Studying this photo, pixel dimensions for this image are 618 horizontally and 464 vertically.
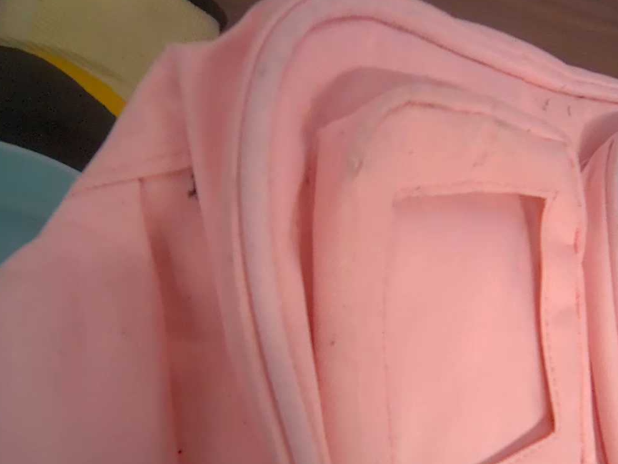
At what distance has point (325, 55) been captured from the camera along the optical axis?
4.11 inches

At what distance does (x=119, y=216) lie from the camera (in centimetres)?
9.8

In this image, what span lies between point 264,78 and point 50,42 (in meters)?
0.145

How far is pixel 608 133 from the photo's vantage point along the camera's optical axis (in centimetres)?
17.8

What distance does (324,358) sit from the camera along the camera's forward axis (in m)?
0.092

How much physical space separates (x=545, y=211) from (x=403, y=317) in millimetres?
71

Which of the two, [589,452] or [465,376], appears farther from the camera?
[589,452]

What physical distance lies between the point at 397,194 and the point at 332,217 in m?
0.020

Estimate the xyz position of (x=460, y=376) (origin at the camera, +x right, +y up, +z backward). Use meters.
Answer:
(0.044, -0.039, -0.117)

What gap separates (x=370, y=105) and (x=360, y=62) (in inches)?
0.61

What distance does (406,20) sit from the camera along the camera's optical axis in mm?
120

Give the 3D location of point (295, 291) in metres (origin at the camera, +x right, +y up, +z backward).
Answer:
(-0.003, -0.012, -0.090)

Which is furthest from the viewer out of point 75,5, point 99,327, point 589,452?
point 75,5

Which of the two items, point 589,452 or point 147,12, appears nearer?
point 589,452

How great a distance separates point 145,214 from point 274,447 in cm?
5.6

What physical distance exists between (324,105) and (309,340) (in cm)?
5.1

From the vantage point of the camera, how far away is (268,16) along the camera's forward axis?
0.324 feet

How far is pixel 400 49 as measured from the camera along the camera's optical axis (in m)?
0.119

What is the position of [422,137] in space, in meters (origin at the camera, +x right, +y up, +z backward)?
(0.029, 0.021, -0.109)

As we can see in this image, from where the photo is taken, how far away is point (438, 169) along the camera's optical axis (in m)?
0.114

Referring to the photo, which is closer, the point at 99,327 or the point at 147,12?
the point at 99,327

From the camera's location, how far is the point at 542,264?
14.3 cm

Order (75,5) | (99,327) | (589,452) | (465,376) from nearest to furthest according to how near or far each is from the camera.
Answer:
(99,327) → (465,376) → (589,452) → (75,5)
